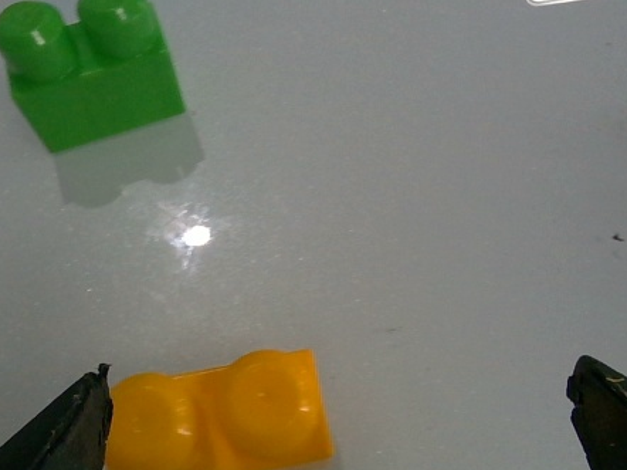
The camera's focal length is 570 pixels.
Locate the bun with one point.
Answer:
not found
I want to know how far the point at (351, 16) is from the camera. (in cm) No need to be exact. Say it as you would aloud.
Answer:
twenty-nine centimetres
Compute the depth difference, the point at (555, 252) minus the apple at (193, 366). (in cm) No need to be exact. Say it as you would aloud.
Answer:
not in frame
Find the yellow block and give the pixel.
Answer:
(219, 425)
